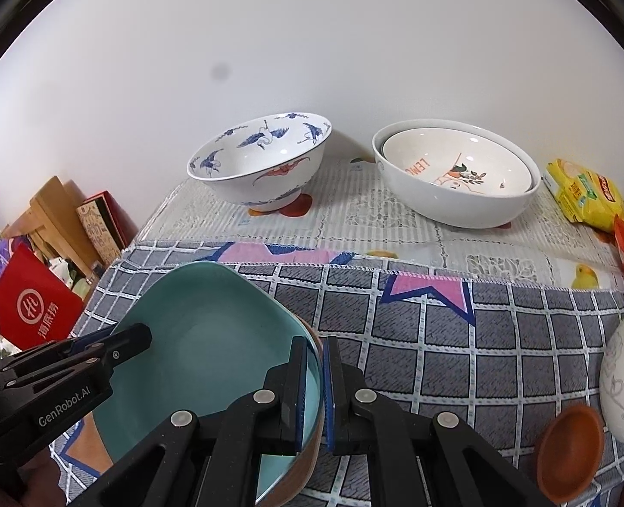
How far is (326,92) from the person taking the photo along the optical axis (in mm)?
327

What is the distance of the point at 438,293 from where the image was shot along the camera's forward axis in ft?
0.652

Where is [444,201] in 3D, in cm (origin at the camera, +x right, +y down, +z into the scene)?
(11.3, -4.7, 20.5)

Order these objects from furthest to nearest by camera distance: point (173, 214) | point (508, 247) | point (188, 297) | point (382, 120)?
point (173, 214) → point (382, 120) → point (508, 247) → point (188, 297)

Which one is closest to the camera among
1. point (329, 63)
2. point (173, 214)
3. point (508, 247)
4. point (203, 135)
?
point (508, 247)

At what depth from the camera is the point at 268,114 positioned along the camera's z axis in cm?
36.4

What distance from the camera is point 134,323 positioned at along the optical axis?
146mm

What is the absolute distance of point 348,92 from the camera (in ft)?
1.052

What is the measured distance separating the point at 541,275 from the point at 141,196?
2.386ft

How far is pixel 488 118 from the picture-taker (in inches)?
11.25

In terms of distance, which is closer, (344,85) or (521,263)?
(521,263)

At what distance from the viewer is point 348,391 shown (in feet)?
0.253

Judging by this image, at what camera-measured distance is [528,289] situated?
182 mm

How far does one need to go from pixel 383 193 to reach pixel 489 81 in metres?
0.239

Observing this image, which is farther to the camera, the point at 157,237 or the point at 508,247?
the point at 157,237

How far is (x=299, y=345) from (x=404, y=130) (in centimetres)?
31.5

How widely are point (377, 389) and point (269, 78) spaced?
399mm

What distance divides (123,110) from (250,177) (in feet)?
1.328

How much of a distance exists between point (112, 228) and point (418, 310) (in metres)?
0.718

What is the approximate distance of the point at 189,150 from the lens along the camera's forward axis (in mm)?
428

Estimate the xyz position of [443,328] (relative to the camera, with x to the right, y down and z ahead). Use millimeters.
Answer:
(101, 56, 180)

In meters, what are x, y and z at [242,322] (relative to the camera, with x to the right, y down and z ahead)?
(-0.041, 0.040, 0.148)

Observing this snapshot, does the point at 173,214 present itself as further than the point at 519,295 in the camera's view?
Yes
